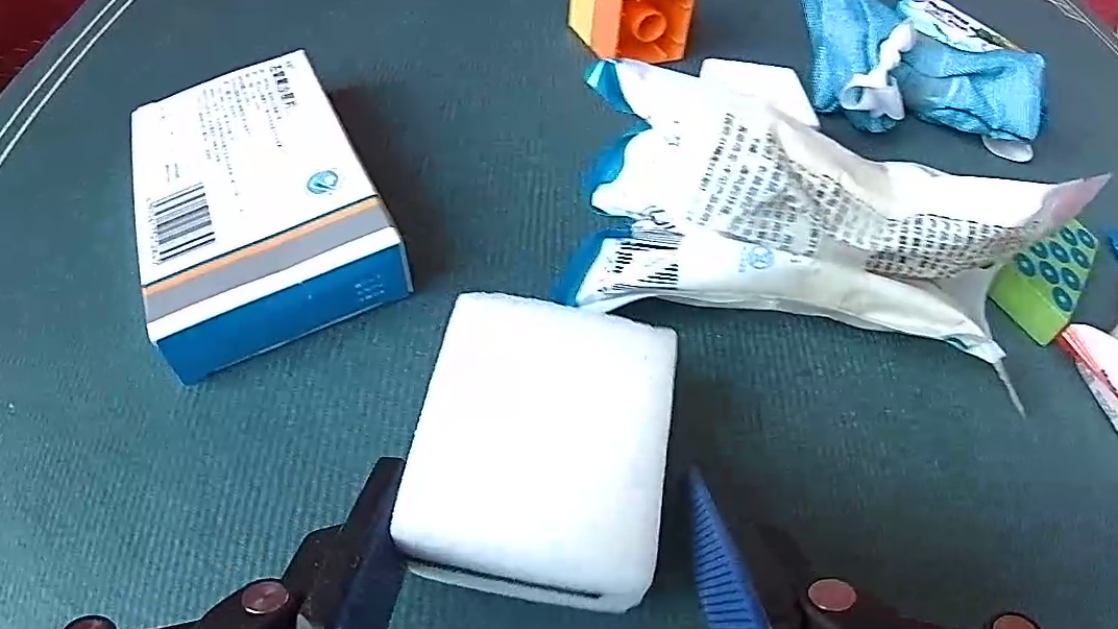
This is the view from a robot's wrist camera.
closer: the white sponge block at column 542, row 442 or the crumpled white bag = The white sponge block.
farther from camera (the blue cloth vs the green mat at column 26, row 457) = The blue cloth.
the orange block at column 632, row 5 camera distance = 21 cm.
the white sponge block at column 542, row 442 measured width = 4 cm.
